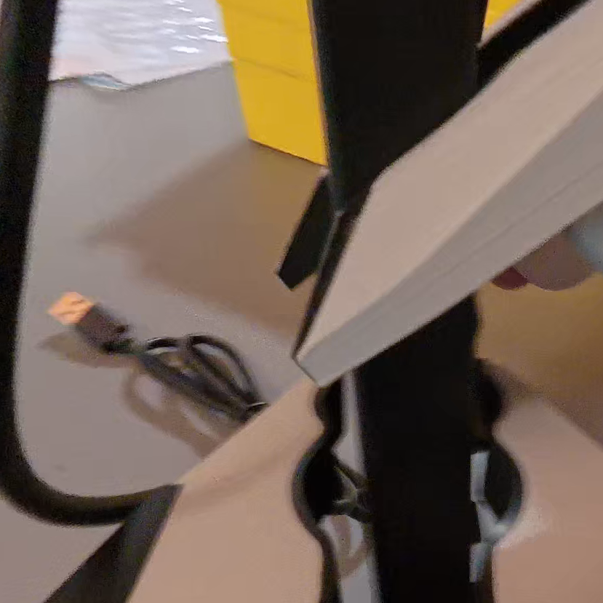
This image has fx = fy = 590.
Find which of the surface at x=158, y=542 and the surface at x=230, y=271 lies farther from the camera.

The surface at x=230, y=271 is farther.

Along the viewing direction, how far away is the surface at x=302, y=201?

I'd estimate 36.9 cm.

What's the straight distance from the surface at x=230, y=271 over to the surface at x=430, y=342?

Roughly 23.6 cm in a straight line.

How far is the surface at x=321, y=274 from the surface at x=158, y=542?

Close to 4.4 cm.

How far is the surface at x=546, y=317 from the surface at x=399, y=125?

Somewhere around 23.3 cm.

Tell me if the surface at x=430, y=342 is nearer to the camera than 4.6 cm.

No

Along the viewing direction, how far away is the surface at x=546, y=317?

28.4 cm or so.

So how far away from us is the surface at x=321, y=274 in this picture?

8.4 cm.

